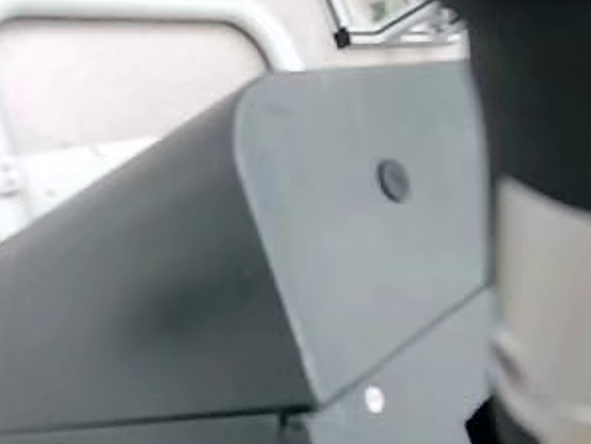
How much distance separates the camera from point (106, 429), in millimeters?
The camera is 323 millimeters from point (106, 429).
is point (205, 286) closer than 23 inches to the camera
Yes.
